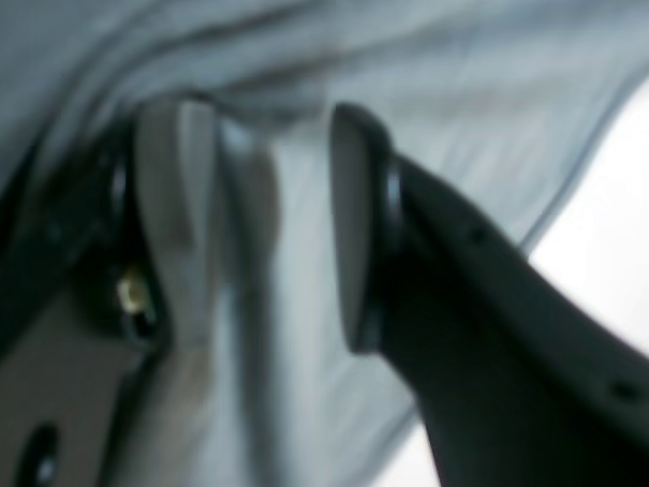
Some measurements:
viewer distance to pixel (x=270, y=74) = 11.8 centimetres
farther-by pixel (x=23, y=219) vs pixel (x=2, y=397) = 4.3 centimetres
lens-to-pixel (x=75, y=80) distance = 9.8 centimetres
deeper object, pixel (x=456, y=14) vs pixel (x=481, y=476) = Pixel (x=456, y=14)
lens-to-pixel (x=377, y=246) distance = 8.8 centimetres
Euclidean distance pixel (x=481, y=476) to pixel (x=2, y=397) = 5.7 centimetres
